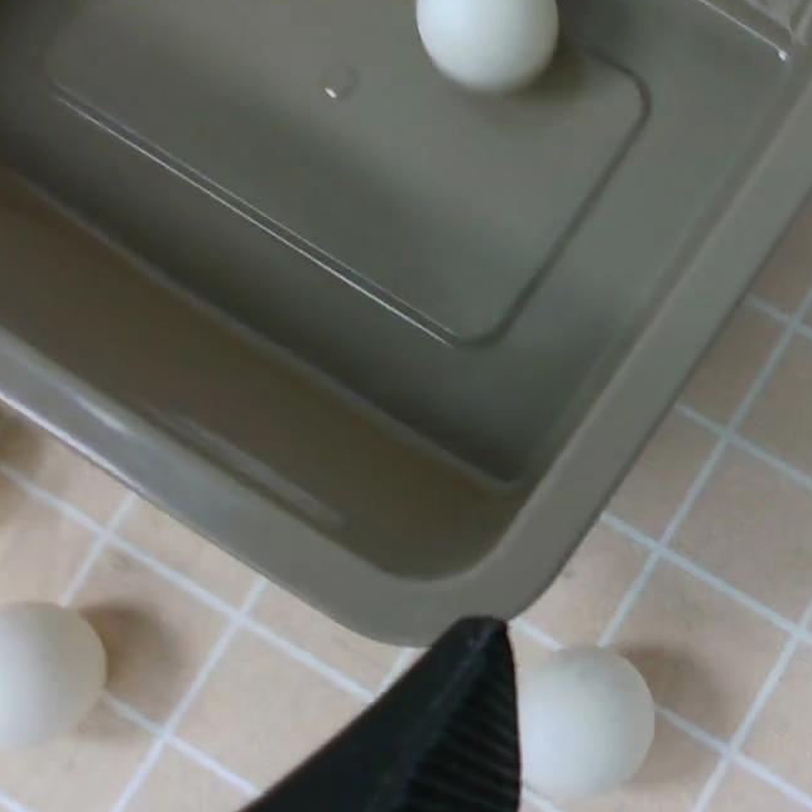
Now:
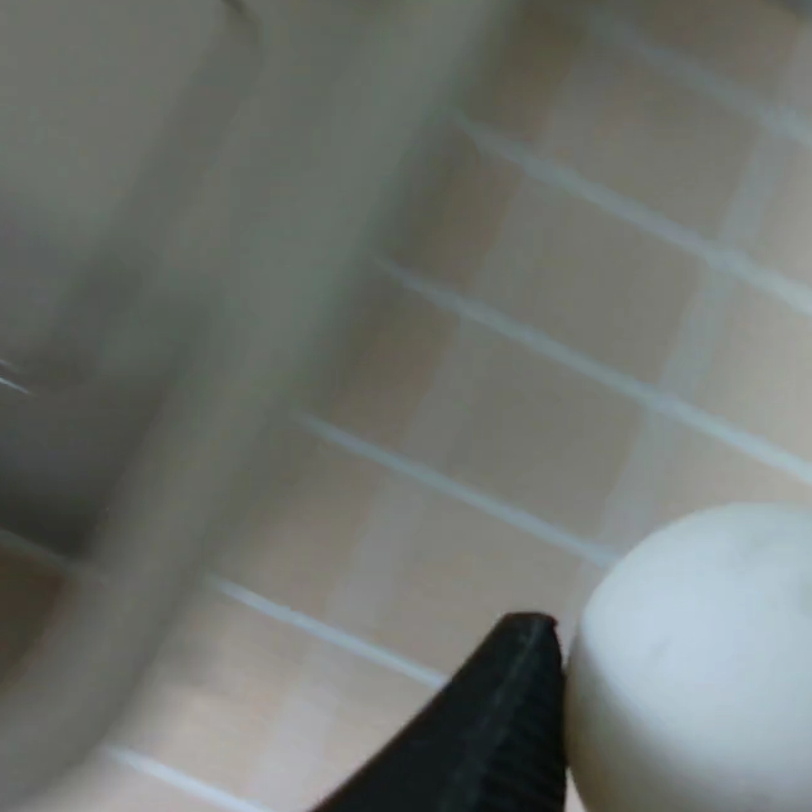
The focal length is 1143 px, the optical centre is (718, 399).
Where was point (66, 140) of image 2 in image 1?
[523, 184]
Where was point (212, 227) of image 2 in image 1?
[615, 252]
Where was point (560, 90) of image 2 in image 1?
out of view
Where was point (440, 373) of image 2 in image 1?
[766, 370]
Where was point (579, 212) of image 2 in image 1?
out of view
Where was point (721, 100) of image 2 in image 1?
out of view
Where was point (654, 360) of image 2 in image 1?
out of view
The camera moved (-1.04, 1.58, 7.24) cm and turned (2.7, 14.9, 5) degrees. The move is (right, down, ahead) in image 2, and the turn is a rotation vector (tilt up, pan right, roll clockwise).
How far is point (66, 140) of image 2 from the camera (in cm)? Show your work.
In image 1: (523, 184)
Lens distortion: small
With the camera's turn undone = (523, 184) rotated by (-2.7, -14.9, -5) degrees = (181, 256)
Parallax in y = 256 - 140 = 116 px
Pixels from centre = 256 - 399 = -143 px
Depth = (focal length × move down - pixels from centre × move ahead) / parallax = (1143 × 1.58 - (-143) × 7.24) / 116 = (1805.94 - (-1035.32)) / 116 = 2841.26 / 116 = 24.5 cm
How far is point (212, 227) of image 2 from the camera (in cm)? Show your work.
In image 1: (615, 252)
Lens distortion: small
With the camera's turn undone = (615, 252) rotated by (-2.7, -14.9, -5) degrees = (291, 323)
Parallax in y = 323 - 227 = 96 px
Pixels from centre = 323 - 399 = -76 px
Depth = (focal length × move down - pixels from centre × move ahead) / parallax = (1143 × 1.58 - (-76) × 7.24) / 96 = (1805.94 - (-550.24)) / 96 = 2356.18 / 96 = 24.5 cm
